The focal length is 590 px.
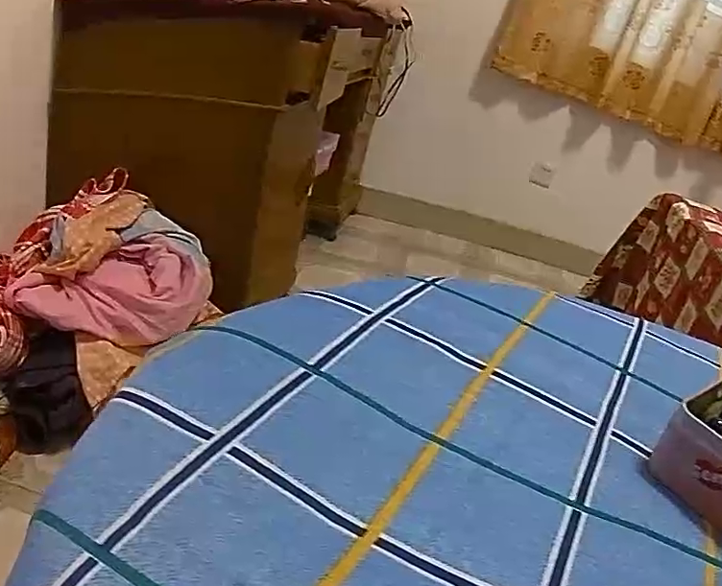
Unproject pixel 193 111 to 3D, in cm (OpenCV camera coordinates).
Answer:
(-35.1, -37.8, 113.6)

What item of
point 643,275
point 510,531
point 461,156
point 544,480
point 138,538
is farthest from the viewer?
point 461,156

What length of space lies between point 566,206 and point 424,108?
673 mm

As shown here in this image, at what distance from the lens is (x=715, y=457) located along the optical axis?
26.4 cm

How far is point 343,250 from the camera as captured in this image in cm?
203.8

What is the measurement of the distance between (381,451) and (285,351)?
0.285ft

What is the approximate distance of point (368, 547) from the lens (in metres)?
0.221

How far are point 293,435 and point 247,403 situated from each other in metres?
0.031

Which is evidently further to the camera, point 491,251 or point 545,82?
point 491,251

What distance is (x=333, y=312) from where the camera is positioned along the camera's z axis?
1.237 feet

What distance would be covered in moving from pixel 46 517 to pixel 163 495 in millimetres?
53

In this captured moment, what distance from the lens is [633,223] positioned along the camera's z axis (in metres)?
1.418

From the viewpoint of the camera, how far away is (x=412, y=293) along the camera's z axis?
0.419m

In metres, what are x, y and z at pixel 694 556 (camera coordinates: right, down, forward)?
(0.166, 0.129, 0.240)

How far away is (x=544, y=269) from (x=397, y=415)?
6.718 ft

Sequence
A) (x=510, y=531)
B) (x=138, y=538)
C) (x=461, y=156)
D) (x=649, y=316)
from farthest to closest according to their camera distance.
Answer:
(x=461, y=156) → (x=649, y=316) → (x=510, y=531) → (x=138, y=538)

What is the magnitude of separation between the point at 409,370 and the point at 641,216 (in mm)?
1274

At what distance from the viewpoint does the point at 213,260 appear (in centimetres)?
127.2

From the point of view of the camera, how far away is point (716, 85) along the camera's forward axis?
71.12 inches

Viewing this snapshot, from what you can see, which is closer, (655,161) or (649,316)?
(649,316)

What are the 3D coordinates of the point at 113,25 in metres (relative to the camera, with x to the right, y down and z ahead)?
(-0.546, -0.588, 1.085)

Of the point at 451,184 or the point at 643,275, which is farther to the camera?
the point at 451,184

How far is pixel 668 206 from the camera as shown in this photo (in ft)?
4.120
